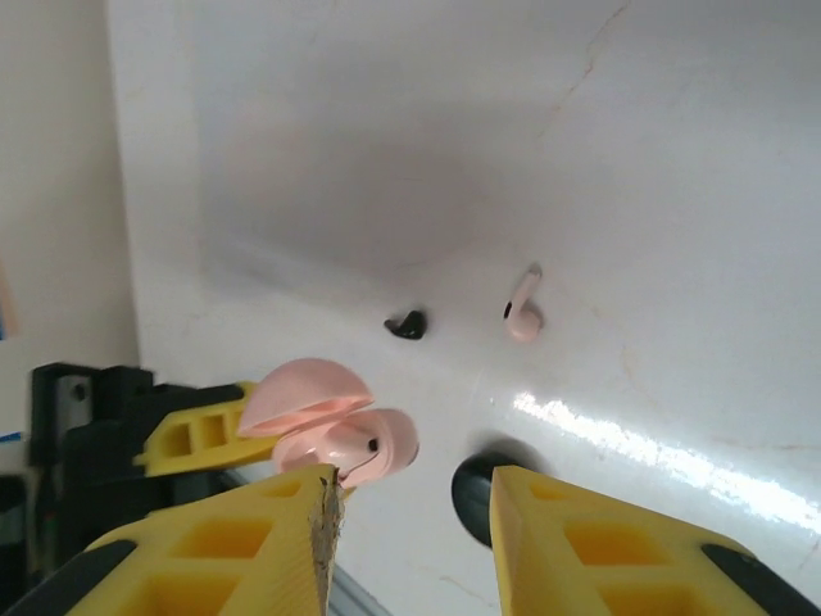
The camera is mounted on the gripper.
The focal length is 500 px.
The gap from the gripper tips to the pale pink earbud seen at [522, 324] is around 149 millimeters.
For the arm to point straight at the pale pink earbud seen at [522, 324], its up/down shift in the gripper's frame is 38 millimeters down.
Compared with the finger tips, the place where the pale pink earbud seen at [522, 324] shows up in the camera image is higher.
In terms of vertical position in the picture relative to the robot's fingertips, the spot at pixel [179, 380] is further up.
